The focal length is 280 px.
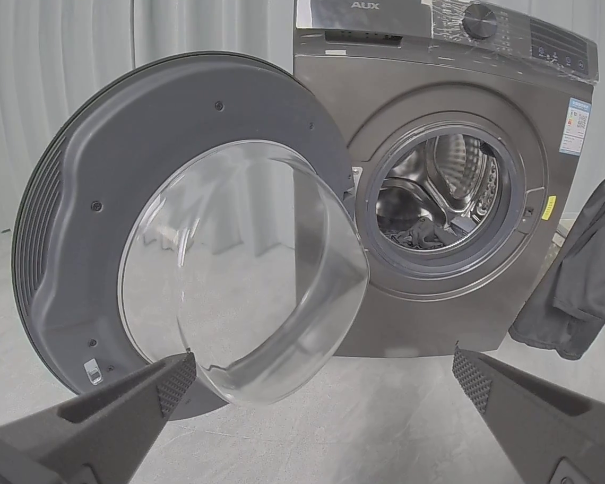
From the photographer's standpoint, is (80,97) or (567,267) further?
(80,97)

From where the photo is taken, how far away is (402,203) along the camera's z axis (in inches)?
32.43

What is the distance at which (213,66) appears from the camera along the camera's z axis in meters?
0.202

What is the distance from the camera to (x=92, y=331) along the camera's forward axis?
0.200 meters

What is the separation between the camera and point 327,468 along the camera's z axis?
1.615 ft

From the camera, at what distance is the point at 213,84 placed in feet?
0.673

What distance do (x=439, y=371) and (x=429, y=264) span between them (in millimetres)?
343

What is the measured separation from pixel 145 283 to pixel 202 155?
0.122 metres

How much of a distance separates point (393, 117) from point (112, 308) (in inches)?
18.30

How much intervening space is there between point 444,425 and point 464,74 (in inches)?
29.49

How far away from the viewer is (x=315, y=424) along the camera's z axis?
1.912 feet

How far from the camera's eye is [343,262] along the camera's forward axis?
1.234 ft

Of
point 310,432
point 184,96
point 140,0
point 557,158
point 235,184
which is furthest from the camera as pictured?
point 140,0

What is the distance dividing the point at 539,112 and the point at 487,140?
0.123 metres

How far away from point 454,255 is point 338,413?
467mm

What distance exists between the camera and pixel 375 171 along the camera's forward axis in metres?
0.466

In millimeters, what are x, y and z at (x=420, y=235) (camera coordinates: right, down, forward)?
(290, -12, 646)

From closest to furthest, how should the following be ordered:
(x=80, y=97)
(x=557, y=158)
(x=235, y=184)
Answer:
(x=235, y=184), (x=557, y=158), (x=80, y=97)

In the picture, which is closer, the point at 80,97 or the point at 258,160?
the point at 258,160

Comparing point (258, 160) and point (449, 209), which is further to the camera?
point (449, 209)

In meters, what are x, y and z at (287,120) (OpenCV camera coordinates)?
(-0.017, -0.132, 0.283)

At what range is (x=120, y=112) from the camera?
0.163 meters

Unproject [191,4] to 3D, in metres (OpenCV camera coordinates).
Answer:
(-0.398, -0.801, 0.706)
